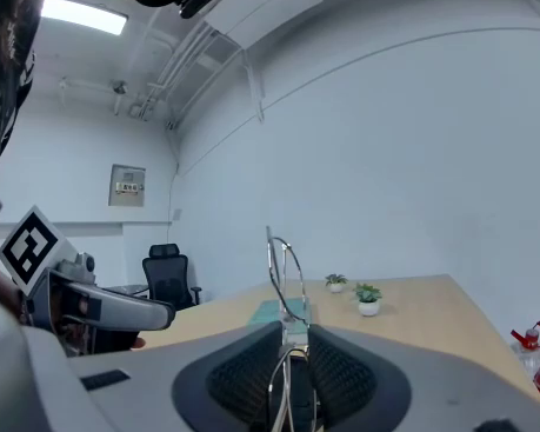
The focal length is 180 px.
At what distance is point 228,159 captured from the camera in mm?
1708

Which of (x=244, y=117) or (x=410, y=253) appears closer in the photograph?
(x=410, y=253)

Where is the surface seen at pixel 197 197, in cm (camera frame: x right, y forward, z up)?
(-88.2, 210.4, 23.4)

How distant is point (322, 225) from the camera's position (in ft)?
3.335

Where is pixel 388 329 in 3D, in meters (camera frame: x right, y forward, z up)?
(0.278, 0.311, -0.267)

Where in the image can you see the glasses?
[284, 272]

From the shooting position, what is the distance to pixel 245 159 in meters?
1.542

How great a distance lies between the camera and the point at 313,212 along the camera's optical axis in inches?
41.99

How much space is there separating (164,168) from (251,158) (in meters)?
1.778

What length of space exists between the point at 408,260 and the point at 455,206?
0.348 meters

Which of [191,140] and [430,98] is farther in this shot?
[191,140]

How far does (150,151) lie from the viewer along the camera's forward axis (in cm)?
237.7

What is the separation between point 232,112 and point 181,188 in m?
1.309

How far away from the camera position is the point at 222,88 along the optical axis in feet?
6.404

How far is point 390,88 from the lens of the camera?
2.550 ft

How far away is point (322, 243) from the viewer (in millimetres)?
1007

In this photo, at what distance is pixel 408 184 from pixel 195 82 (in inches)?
108.69

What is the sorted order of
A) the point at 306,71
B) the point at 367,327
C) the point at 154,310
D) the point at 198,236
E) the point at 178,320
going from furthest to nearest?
1. the point at 198,236
2. the point at 306,71
3. the point at 178,320
4. the point at 367,327
5. the point at 154,310
